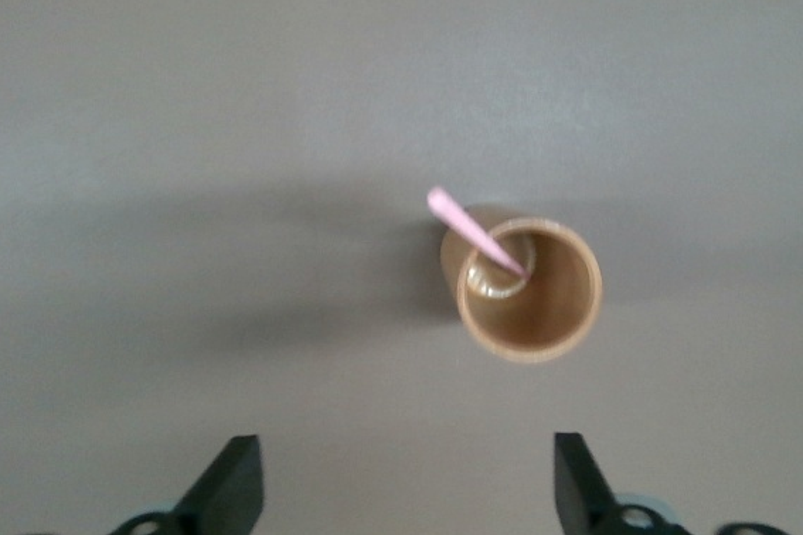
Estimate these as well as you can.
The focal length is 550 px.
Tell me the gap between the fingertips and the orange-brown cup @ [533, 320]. approximately 22.5cm
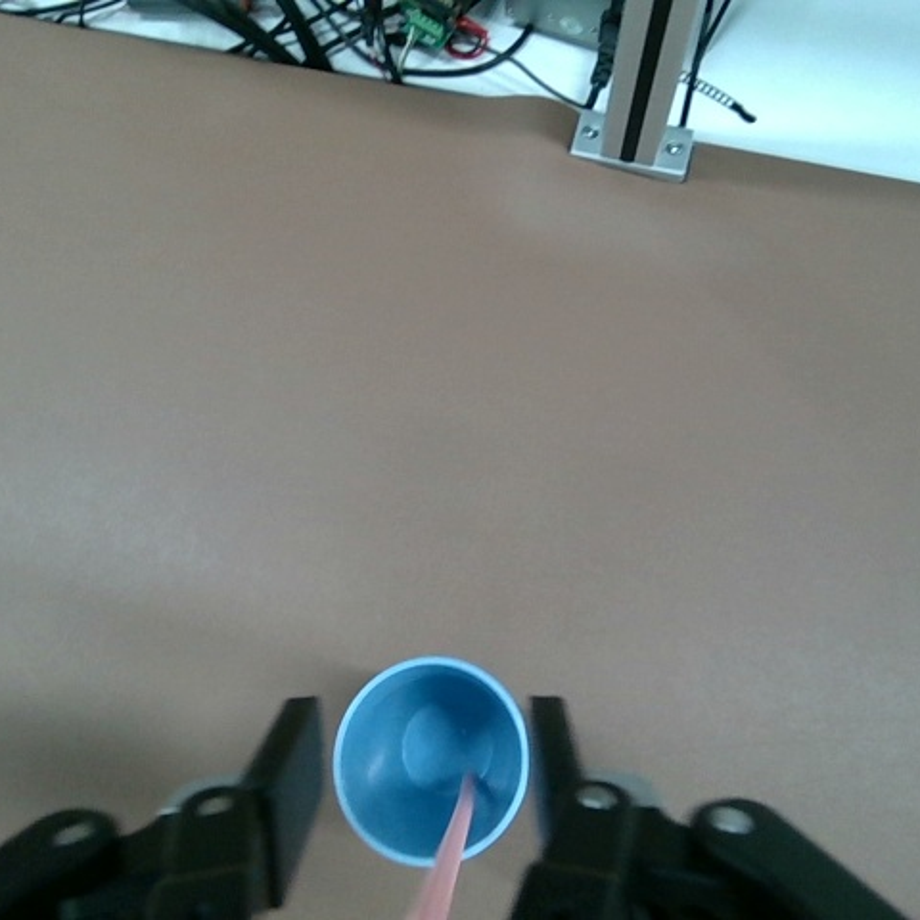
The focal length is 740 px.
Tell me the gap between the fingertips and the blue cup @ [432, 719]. approximately 22.0cm
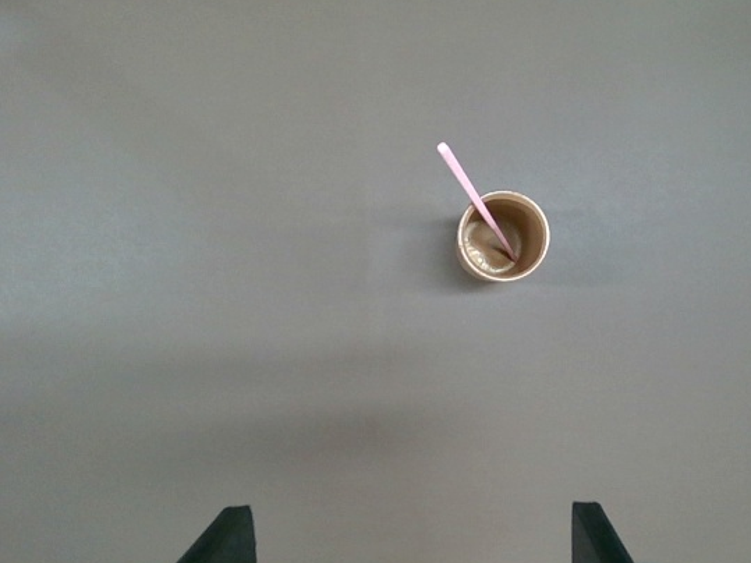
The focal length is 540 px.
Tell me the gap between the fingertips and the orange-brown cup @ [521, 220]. approximately 39.6cm
